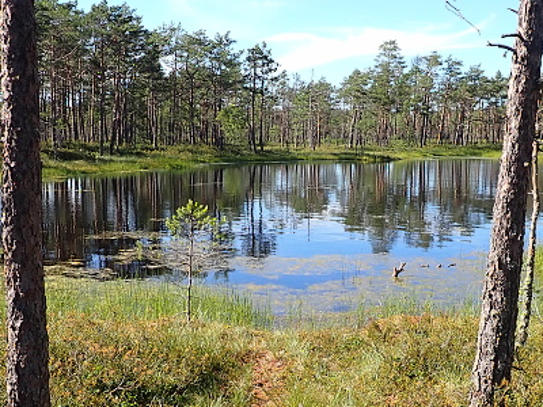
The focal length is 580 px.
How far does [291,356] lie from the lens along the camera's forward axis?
382 inches

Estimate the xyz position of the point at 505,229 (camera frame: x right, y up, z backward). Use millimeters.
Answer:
(2329, -281, -5872)

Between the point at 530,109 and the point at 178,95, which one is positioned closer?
the point at 530,109

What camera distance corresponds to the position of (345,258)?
20.6 meters

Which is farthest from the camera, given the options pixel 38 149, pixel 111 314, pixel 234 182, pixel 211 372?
pixel 234 182

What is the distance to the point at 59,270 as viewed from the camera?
17190 millimetres

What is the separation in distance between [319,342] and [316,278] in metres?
7.44

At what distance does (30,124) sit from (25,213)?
24.9 inches

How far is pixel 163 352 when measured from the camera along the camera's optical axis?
340 inches

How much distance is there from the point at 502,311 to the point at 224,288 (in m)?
10.7

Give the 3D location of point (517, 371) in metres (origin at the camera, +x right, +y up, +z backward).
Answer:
(2.90, -1.98, -6.75)

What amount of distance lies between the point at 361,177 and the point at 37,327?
5437cm

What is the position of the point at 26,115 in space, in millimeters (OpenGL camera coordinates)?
(-1724, 604, -4115)

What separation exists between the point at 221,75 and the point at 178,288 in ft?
209

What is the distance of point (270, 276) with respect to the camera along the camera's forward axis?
1780 cm

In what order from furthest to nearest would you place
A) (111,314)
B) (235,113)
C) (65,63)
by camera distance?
(235,113) → (65,63) → (111,314)

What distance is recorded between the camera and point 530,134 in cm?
584

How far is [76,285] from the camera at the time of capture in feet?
49.6

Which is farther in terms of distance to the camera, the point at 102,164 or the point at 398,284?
the point at 102,164

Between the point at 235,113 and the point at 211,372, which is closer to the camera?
the point at 211,372

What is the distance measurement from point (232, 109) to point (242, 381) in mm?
69934

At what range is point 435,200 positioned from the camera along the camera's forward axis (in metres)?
39.0

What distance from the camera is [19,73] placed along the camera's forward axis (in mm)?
4061
